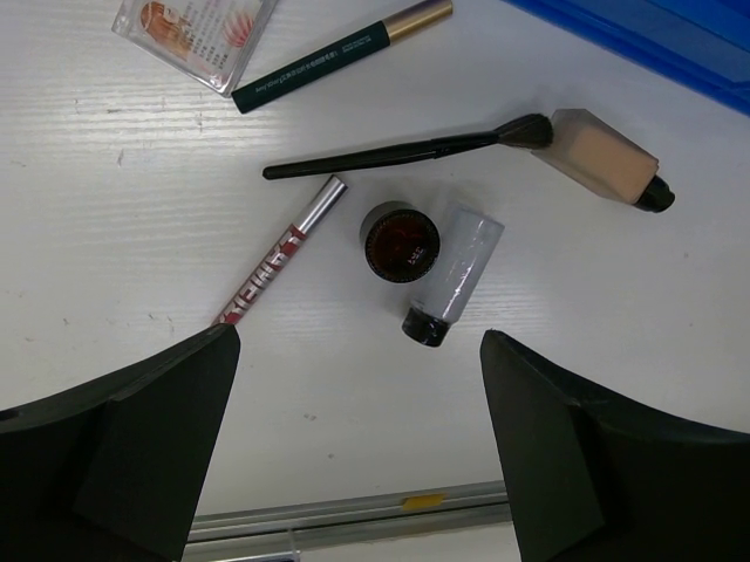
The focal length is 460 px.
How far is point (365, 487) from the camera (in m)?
0.373
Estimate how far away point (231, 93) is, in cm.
25.4
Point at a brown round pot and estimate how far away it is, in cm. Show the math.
Location: (400, 241)
Opposite edges: (361, 242), (438, 242)
Size in the image = 438 - 361 = 77 px
Physical size ≈ 4.6 cm
Distance = focal length · physical size / size in the image = 460 · 4.6 / 77 = 27.5 cm
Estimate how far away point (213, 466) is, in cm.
34.4
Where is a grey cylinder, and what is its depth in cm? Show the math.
Location: (451, 275)
Opposite edges: (422, 343), (479, 213)
Size in the image = √((479 - 422)² + (343 - 213)²) = 142 px
Physical size ≈ 9.0 cm
Distance = focal length · physical size / size in the image = 460 · 9.0 / 142 = 29.2 cm
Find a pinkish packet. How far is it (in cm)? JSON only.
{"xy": [193, 25], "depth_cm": 23.4}
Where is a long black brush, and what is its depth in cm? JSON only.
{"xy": [397, 151], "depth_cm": 27.7}
